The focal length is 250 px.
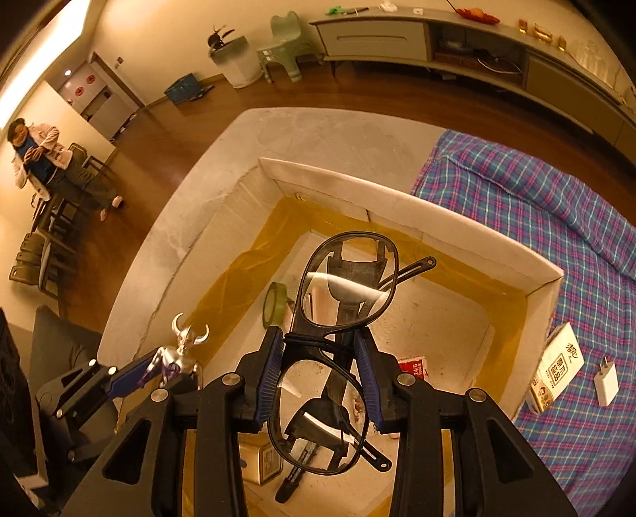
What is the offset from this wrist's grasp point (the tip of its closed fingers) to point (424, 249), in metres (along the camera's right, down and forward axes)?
(0.073, -0.050, 0.029)

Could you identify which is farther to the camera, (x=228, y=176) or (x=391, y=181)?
(x=228, y=176)

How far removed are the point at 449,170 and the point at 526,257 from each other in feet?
0.605

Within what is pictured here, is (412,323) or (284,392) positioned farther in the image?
(412,323)

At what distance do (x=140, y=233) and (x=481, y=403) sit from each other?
1.764 m

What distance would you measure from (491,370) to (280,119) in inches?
18.97

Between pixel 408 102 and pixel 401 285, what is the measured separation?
1.171 metres

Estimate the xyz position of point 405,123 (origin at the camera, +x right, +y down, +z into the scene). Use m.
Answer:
(0.130, -0.216, 0.300)

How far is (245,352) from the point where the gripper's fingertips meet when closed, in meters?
0.150

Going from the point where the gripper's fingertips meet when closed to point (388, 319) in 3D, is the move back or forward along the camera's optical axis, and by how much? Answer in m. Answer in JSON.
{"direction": "forward", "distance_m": 0.086}

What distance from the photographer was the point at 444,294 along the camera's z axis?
0.674 ft

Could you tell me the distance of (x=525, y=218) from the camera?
0.650 ft

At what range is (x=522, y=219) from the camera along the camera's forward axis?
20.0 cm

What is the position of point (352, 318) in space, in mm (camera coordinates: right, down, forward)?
(16, 24, 114)

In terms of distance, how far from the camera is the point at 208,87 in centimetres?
195.5

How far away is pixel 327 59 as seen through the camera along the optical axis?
1057 millimetres

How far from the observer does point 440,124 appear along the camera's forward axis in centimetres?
83.9

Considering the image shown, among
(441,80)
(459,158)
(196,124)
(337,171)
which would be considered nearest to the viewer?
(459,158)

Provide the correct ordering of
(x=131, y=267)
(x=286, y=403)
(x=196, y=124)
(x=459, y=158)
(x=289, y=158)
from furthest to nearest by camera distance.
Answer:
(x=196, y=124) → (x=131, y=267) → (x=289, y=158) → (x=459, y=158) → (x=286, y=403)

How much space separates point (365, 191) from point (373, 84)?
141.0cm

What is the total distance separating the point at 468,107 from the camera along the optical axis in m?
0.823

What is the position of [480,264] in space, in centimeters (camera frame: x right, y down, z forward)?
(10.2, -0.3, 12.9)

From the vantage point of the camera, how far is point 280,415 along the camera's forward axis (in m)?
0.108

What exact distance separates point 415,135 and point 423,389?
332mm

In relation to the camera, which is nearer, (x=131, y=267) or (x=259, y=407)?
(x=259, y=407)

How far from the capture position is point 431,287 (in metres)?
0.212

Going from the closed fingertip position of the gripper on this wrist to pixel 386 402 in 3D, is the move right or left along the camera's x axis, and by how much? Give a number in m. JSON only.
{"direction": "right", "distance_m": 0.021}
